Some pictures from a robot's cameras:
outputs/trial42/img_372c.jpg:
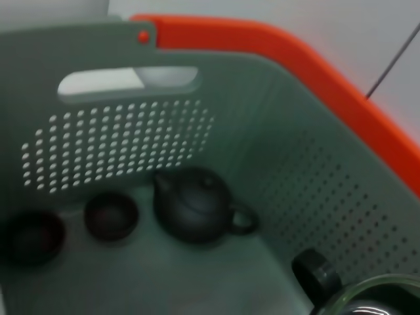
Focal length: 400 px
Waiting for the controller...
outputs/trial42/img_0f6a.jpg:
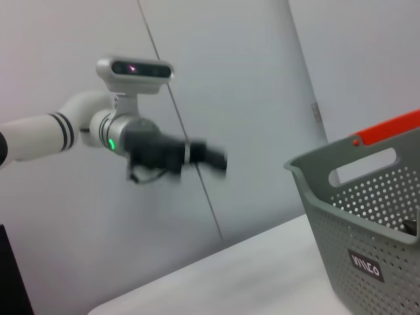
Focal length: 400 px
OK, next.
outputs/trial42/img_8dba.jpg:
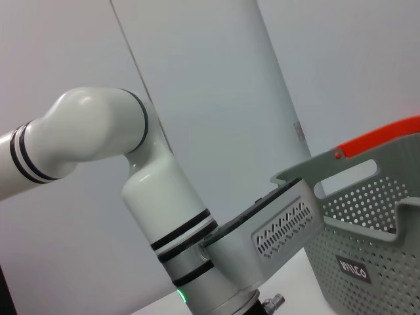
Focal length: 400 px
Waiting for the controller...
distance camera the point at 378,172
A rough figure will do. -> 62 centimeters
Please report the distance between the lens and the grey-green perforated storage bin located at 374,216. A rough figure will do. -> 62 centimeters
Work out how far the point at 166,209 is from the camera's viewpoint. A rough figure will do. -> 34 centimeters
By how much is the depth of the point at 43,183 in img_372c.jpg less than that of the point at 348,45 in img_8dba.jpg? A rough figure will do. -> 34 centimeters
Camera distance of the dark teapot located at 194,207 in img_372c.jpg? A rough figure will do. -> 36 centimeters
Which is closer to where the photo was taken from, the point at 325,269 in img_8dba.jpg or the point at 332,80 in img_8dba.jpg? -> The point at 325,269 in img_8dba.jpg
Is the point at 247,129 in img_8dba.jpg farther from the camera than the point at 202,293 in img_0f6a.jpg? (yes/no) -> Yes
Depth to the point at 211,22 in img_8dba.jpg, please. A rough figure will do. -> 86 centimeters
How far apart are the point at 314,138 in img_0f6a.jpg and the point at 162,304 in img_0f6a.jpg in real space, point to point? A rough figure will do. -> 48 centimeters
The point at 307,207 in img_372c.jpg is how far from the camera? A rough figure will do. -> 36 centimeters
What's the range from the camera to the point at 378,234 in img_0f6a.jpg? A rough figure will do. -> 34 centimeters
